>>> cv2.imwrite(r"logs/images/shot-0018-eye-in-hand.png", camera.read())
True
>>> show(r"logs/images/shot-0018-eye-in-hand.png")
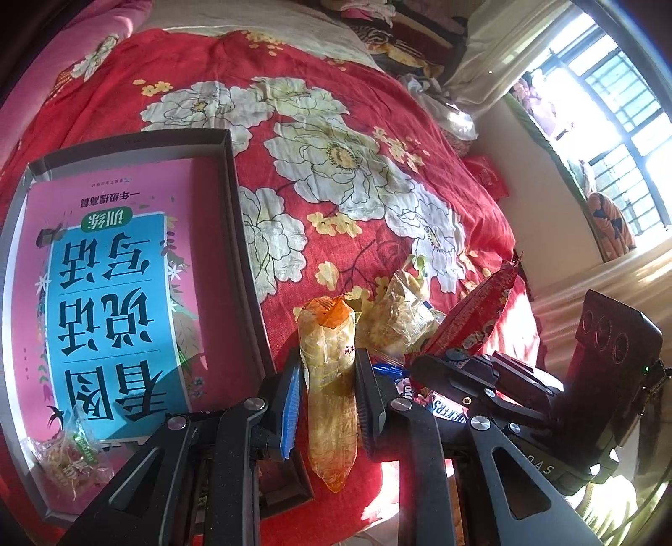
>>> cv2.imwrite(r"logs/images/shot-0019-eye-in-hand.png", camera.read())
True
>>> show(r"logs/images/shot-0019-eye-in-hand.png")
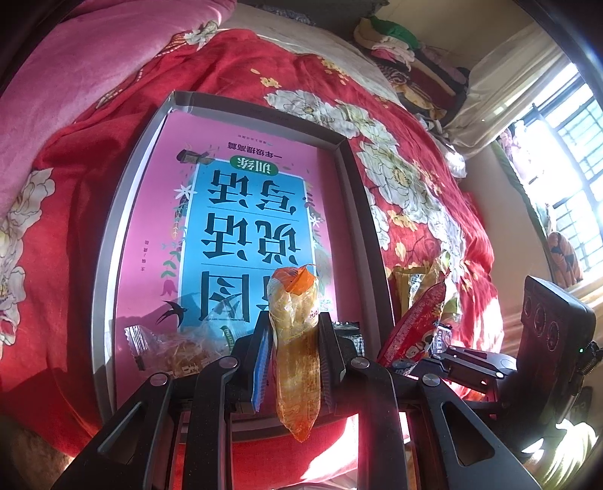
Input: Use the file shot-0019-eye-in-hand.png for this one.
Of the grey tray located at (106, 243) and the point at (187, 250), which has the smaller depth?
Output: the grey tray located at (106, 243)
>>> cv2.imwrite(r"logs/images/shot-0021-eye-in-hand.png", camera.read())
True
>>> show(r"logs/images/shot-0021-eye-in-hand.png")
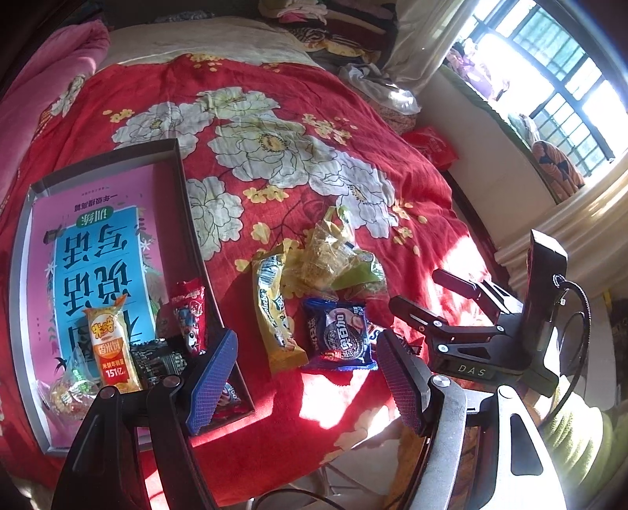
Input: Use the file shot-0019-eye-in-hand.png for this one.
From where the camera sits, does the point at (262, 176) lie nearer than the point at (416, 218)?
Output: yes
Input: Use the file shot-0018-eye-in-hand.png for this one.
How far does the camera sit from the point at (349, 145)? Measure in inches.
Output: 11.3 inches
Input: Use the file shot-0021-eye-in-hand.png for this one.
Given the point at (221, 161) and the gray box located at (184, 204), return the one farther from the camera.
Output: the point at (221, 161)
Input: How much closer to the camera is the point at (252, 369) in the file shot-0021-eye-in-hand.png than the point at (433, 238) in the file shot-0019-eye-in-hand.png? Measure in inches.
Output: 4.4 inches
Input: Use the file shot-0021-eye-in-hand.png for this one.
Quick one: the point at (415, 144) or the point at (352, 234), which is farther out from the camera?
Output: the point at (415, 144)
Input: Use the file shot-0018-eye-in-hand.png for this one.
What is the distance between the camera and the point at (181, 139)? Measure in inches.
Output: 7.0 inches
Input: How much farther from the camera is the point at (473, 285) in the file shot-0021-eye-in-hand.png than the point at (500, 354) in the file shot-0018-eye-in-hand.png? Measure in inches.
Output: 1.8 inches
